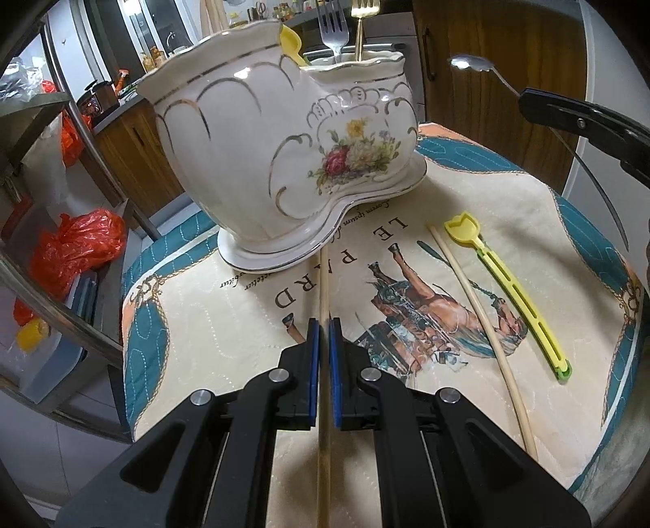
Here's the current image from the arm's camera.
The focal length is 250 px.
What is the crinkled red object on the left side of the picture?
It is a red plastic bag.

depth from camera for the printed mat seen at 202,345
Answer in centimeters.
15.2 centimeters.

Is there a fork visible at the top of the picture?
Yes, a fork is visible at the top.

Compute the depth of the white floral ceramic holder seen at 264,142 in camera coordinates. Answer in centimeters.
10.0 centimeters.

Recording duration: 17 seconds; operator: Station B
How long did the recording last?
The recording lasted 17 seconds.

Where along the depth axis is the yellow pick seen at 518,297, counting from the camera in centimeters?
11.5 centimeters.

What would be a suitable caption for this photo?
A black gripper works over a kitchen table set with a mat and utensils.

